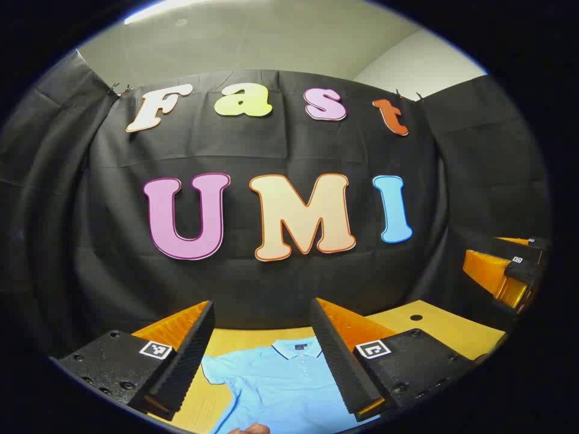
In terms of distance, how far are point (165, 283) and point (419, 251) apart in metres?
0.79

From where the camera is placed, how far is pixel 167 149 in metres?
0.42

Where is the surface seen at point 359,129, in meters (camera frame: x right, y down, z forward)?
(0.223, -0.301, 0.507)

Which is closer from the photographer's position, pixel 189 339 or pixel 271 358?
pixel 189 339

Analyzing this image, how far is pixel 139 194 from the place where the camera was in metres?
0.40

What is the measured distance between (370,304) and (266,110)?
720 mm

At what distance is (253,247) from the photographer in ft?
1.51

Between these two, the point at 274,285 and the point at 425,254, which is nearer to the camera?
the point at 274,285

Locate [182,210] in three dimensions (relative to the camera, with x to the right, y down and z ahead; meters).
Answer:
(-0.266, -0.021, 0.429)

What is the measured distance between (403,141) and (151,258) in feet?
2.85

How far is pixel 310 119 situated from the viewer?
494 millimetres

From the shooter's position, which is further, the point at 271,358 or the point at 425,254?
the point at 425,254

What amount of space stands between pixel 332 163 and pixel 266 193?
20.1 cm

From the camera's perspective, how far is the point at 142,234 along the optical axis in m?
0.40

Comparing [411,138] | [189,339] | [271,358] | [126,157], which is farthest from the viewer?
[411,138]

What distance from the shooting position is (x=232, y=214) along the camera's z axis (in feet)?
1.50

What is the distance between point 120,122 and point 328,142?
66.9cm

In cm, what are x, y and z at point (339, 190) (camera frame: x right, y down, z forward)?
(13.2, -7.8, 49.3)

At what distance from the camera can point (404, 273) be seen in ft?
1.77

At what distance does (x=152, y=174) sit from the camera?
41.3cm

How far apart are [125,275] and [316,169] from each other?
2.162 ft

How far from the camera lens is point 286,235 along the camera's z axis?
472 millimetres

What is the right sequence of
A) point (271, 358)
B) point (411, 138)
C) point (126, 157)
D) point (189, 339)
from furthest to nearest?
1. point (411, 138)
2. point (126, 157)
3. point (271, 358)
4. point (189, 339)
